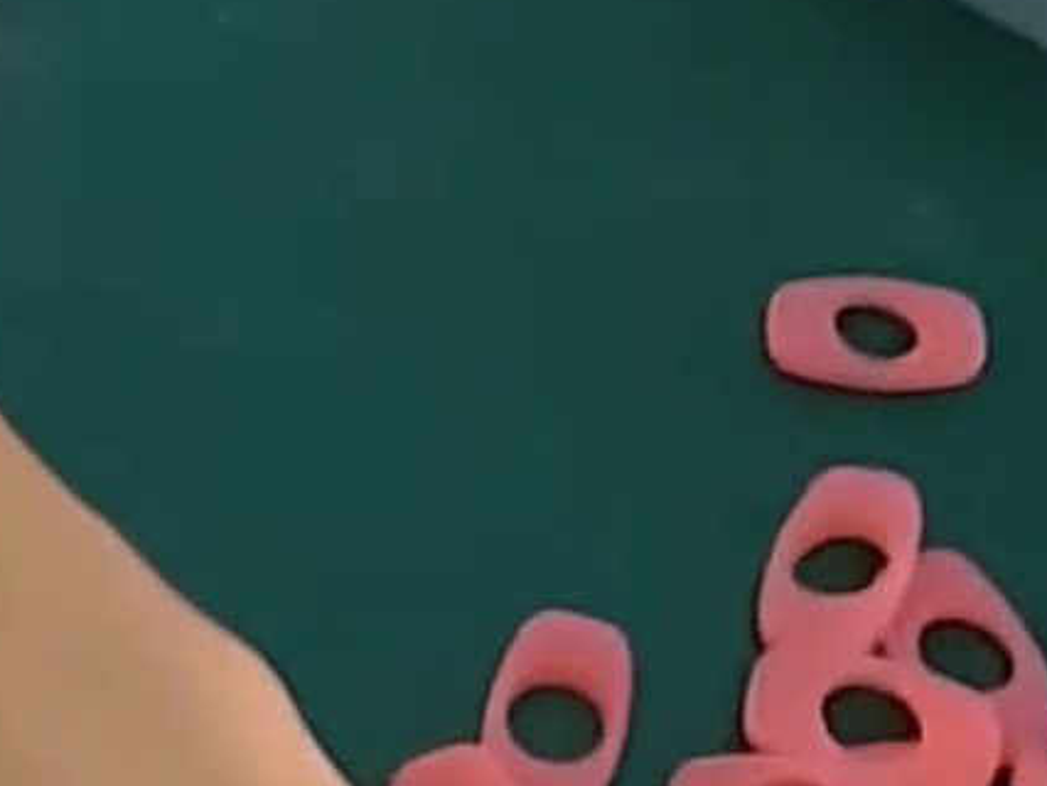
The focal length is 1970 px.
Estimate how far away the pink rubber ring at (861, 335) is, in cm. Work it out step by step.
Opposite edges: (761, 336), (988, 336)
Physical size ≈ 3.6 cm
Size in the image = 988 - 761 = 227 px
Depth = focal length * physical size / size in the image = 1970 * 3.6 / 227 = 31.2 cm
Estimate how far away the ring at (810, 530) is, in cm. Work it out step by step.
Opposite edges: (842, 466), (840, 654)
Physical size ≈ 2.6 cm
Size in the image = sqrt((842 - 840)^2 + (654 - 466)^2) = 188 px
Depth = focal length * physical size / size in the image = 1970 * 2.6 / 188 = 27.2 cm
